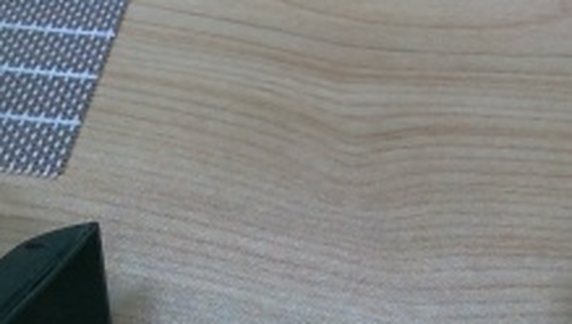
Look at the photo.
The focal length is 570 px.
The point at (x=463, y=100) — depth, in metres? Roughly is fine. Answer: Looks like 0.12 metres.
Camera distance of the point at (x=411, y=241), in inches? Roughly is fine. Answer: Maybe 4 inches.
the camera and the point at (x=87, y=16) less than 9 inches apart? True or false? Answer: True
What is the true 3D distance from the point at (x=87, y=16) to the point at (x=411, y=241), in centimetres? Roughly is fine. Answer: 9 centimetres or so.
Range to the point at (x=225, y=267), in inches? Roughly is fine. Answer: Roughly 4 inches.
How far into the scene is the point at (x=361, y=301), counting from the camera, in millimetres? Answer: 101 millimetres, roughly.
